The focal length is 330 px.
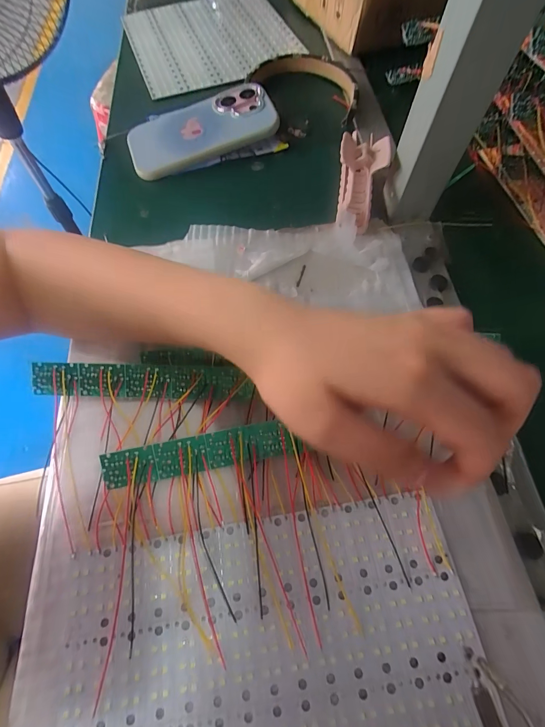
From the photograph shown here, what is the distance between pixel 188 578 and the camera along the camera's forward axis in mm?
209

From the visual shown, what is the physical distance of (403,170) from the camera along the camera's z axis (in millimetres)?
292

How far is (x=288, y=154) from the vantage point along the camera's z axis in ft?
1.253

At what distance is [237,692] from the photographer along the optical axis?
0.185 metres

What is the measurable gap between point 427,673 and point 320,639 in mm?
61

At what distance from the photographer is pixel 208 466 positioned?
228 millimetres

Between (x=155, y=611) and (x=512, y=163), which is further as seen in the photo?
(x=512, y=163)

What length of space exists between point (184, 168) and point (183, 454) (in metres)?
0.313

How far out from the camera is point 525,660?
0.183 metres

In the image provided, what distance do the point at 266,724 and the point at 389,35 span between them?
2.307 feet

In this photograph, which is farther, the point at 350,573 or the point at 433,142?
the point at 433,142

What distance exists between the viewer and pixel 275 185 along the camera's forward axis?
41.5 centimetres

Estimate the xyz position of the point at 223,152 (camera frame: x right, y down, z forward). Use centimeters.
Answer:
(-5.4, -23.2, 36.1)

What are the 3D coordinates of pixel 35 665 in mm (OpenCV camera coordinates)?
(-140, 179, 194)

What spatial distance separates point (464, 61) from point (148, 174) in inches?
11.74

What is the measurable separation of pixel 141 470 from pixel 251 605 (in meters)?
0.110

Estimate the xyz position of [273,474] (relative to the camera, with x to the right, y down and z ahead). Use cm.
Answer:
(0.0, 7.8, 22.9)

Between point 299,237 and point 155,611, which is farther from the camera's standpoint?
point 299,237

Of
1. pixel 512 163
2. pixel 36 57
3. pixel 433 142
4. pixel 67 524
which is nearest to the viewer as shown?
pixel 67 524

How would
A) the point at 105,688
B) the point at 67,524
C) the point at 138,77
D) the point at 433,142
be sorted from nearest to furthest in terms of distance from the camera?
the point at 105,688
the point at 67,524
the point at 433,142
the point at 138,77

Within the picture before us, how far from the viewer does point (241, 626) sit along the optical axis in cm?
19.7

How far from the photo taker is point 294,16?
50.8 cm
